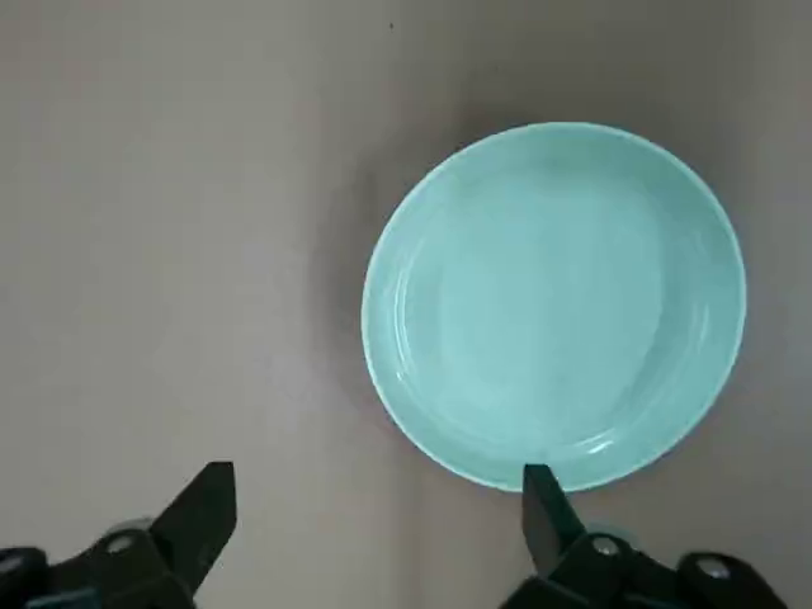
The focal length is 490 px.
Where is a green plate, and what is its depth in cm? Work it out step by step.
Location: (553, 307)
Endpoints: (362, 307), (745, 307)
Apparent size = 745 - 362 = 383 px
True size: about 19.8 cm
Depth = focal length * true size / apparent size = 490 * 19.8 / 383 = 25.3 cm
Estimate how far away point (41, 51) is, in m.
0.25
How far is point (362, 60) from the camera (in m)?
0.25
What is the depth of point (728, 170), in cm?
25.7
